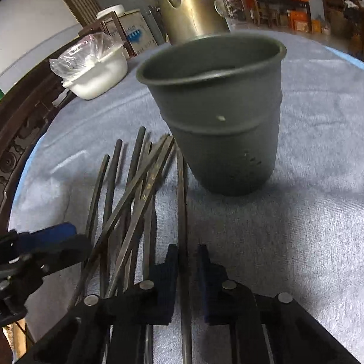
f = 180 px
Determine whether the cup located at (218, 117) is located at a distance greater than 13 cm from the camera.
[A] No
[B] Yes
A
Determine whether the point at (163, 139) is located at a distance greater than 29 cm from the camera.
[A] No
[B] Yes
A
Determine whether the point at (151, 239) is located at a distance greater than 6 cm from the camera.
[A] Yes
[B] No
A
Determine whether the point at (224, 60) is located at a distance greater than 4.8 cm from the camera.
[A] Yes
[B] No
A
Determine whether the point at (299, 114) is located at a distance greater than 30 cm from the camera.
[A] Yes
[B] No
B
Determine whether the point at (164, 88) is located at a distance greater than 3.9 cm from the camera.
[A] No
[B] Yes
B
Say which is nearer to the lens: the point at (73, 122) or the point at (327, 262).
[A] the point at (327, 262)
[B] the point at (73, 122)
A
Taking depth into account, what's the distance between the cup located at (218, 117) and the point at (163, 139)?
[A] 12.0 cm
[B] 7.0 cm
A
